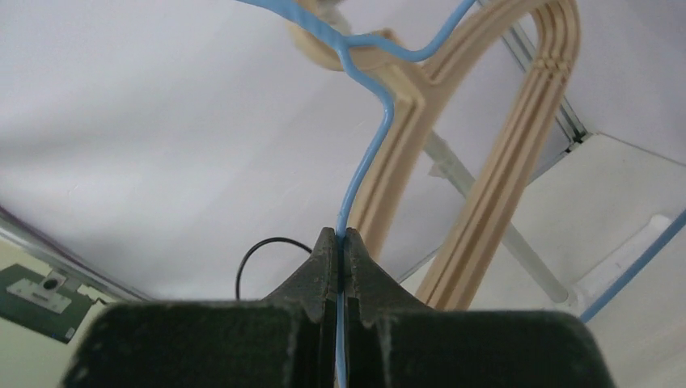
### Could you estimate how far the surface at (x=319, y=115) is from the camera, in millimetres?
707

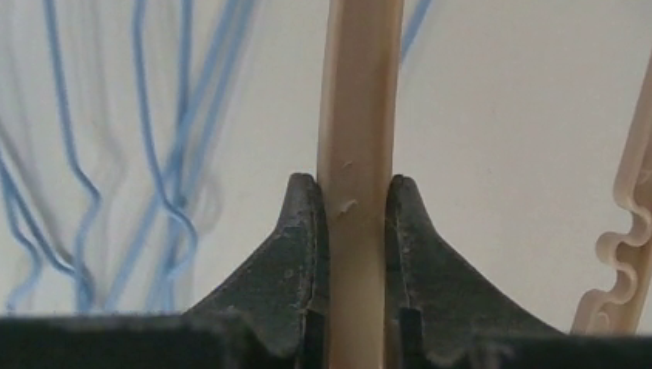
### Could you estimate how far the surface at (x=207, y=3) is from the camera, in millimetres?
305

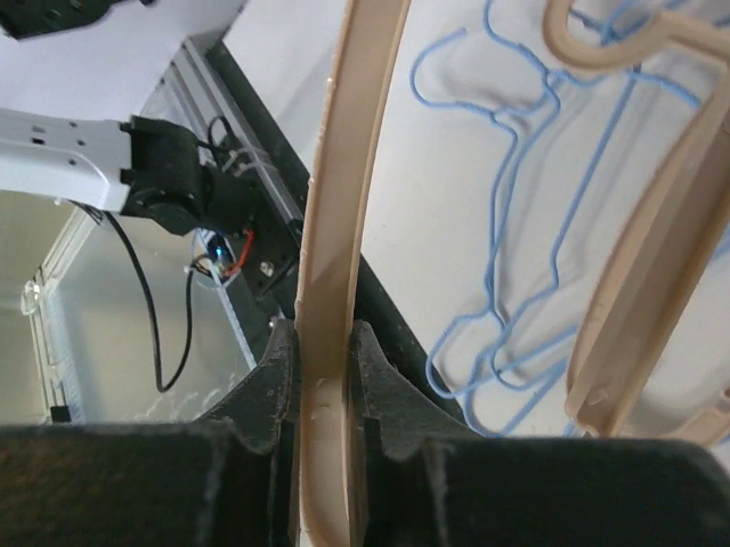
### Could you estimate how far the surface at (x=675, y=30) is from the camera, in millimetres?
291

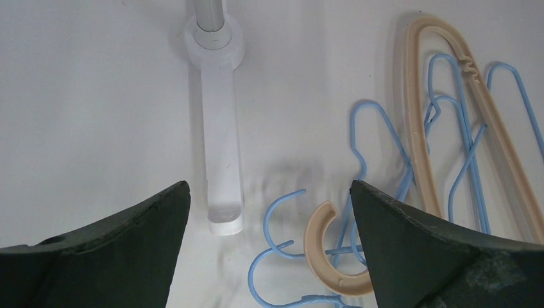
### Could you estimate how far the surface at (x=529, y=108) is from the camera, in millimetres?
296

